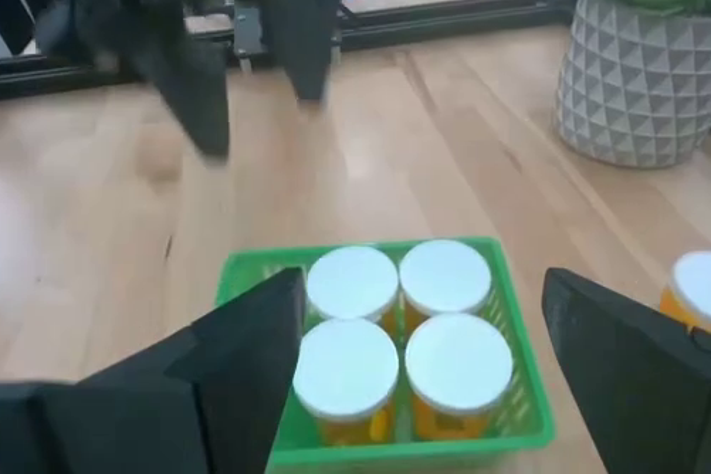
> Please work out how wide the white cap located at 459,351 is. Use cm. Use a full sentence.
The real-world width of the white cap located at 459,351 is close to 4.4 centimeters.
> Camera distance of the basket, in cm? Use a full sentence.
The basket is at a depth of 19.3 centimeters.
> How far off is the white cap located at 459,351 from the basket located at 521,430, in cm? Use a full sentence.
The basket located at 521,430 and the white cap located at 459,351 are 4.3 centimeters apart.
